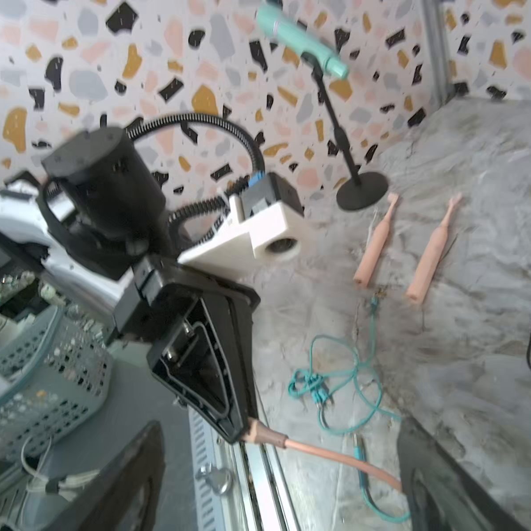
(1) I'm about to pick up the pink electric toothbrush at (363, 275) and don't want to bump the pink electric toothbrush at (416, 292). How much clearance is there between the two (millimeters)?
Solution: 71 millimetres
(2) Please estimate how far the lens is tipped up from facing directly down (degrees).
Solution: 56 degrees
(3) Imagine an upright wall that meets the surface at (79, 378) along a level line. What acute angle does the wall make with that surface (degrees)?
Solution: 5 degrees
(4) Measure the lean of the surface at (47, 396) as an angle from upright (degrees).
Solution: 3 degrees
